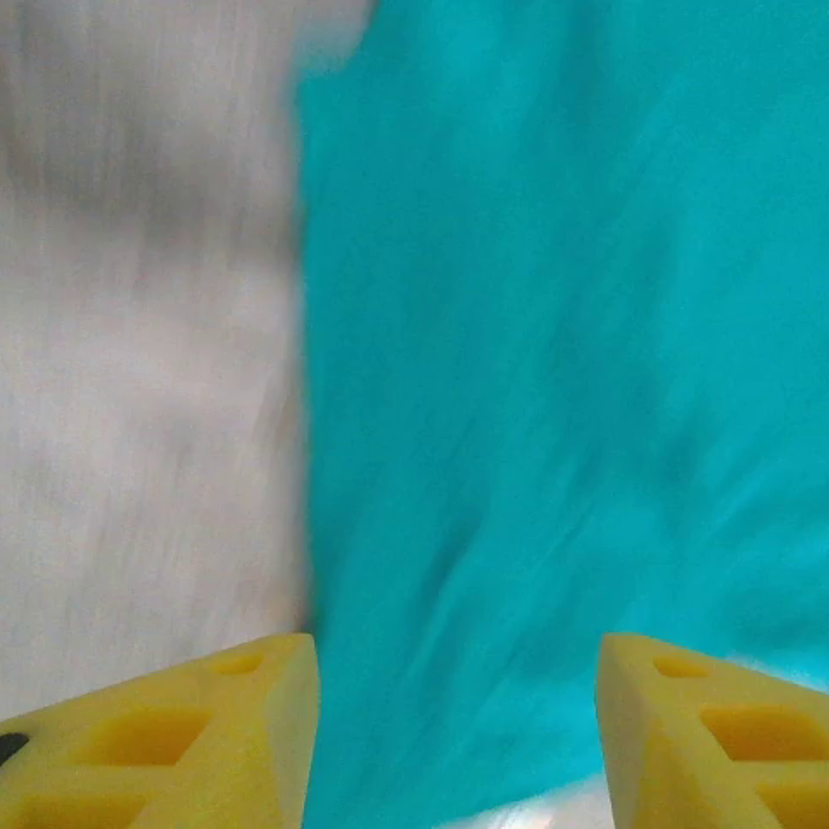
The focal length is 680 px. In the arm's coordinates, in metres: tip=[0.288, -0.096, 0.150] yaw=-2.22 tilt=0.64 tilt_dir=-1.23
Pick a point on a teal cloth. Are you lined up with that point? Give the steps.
Teal cloth: pixel (648, 258)
Spot straight below the gripper: (301, 556)
Error right in the picture ≈ 0.129 m
Error up in the picture ≈ 0.108 m
Picture right, in the arm's axes = (cos(yaw), sin(yaw)) = (cos(-2.22), sin(-2.22)) = (-0.605, -0.797)
Picture up, in the arm's axes = (-sin(yaw), cos(yaw)) = (0.797, -0.605)
Move = error right × picture right + error up × picture up = 0.129 × (-0.605, -0.797) + 0.108 × (0.797, -0.605) = (0.008, -0.168) m
Goal = tip + move = (0.288, -0.096) + (0.008, -0.168) = (0.296, -0.264) m
Length of the move = √(0.008² + (-0.168)²) = 0.168 m
Lined up (within 0.02 m)? 0.168 ≥ 0.02, so no
